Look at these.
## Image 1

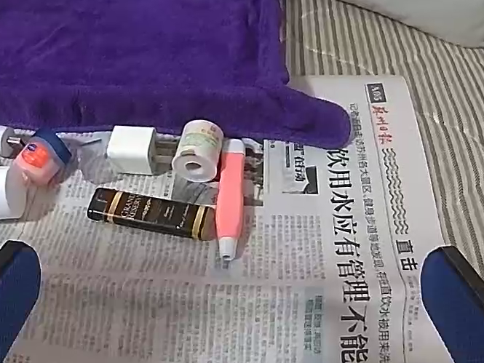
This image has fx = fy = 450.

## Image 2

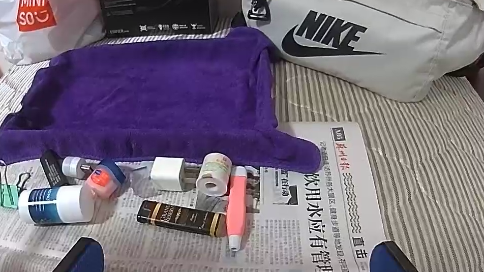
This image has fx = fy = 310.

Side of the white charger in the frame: left.
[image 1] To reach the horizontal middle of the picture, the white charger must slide right.
